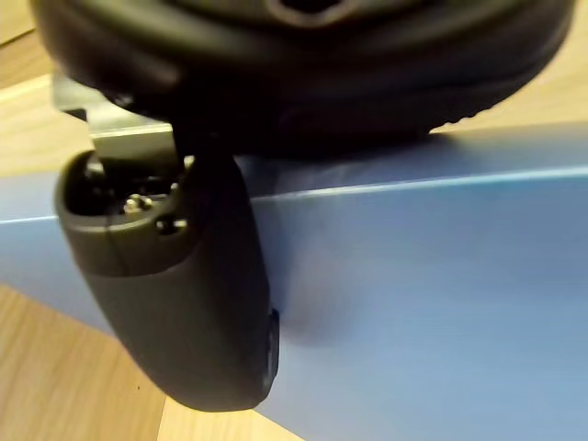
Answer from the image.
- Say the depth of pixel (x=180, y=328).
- 6.3 cm
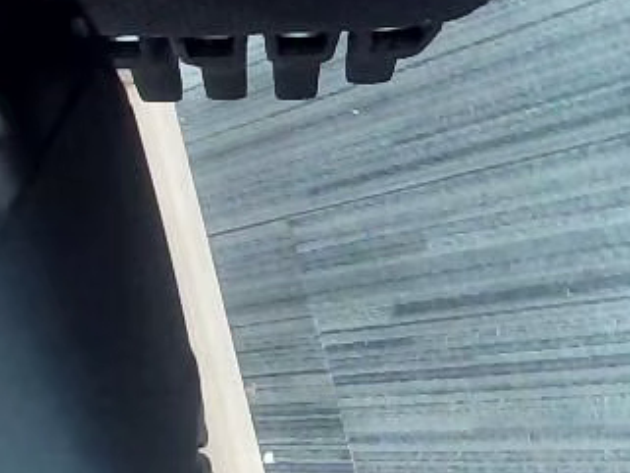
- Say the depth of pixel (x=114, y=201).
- 6.5 cm
